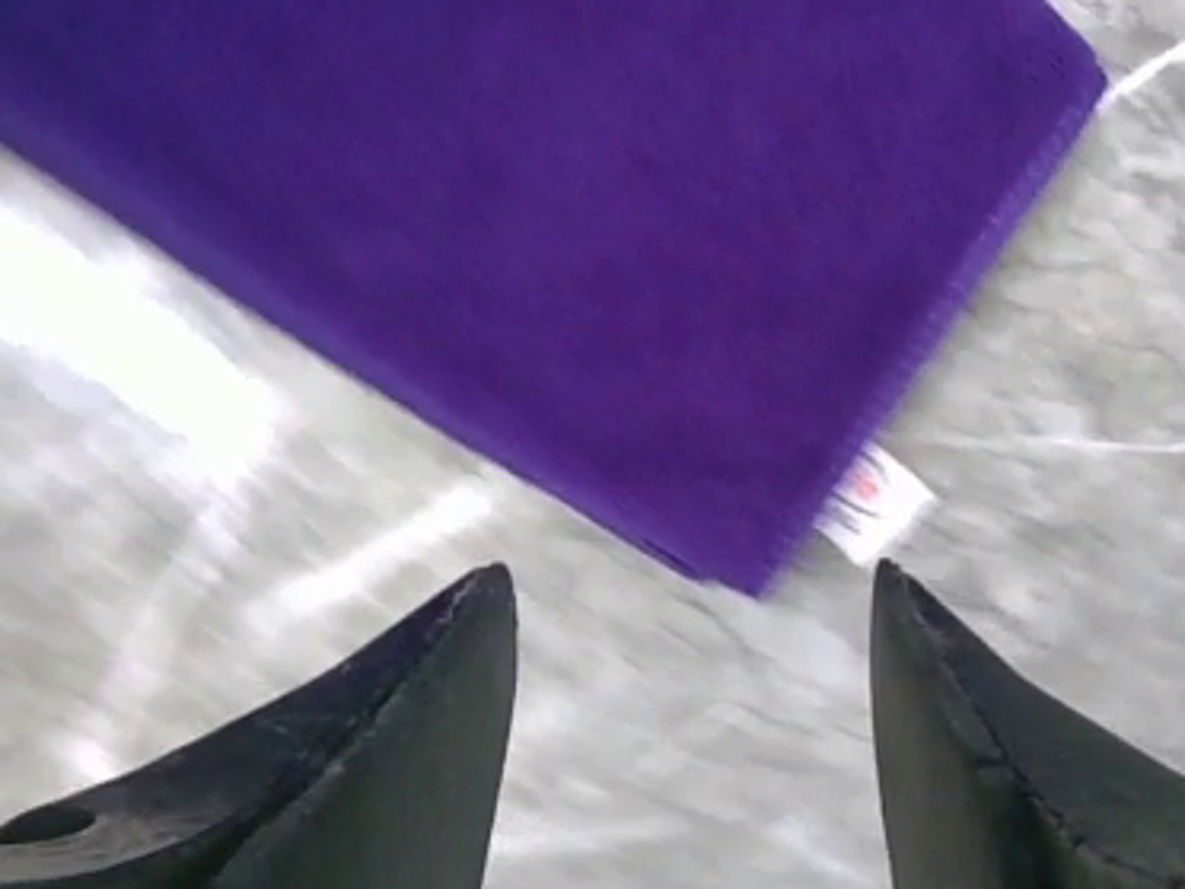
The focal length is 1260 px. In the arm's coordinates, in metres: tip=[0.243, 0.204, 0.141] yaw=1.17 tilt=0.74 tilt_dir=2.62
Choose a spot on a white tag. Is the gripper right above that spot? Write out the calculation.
White tag: at (880, 498)
Going straight down, the gripper lands at: (650, 445)
Offset right in the image: about 0.053 m
Offset up in the image: about -0.015 m
Image right, in the arm's axes = (cos(yaw), sin(yaw)) = (cos(1.17), sin(1.17)) = (0.390, 0.921)
Image up, in the arm's axes = (-sin(yaw), cos(yaw)) = (-0.921, 0.390)
Move = offset right * image right + offset up * image up = 0.053 * (0.390, 0.921) + (-0.015) * (-0.921, 0.390) = (0.034, 0.043) m
New position = tip + move = (0.243, 0.204) + (0.034, 0.043) = (0.277, 0.247) m
Length of the move = sqrt(0.034^2 + 0.043^2) = 0.055 m
Lined up (within 0.02 m)? 0.055 >= 0.02, so no
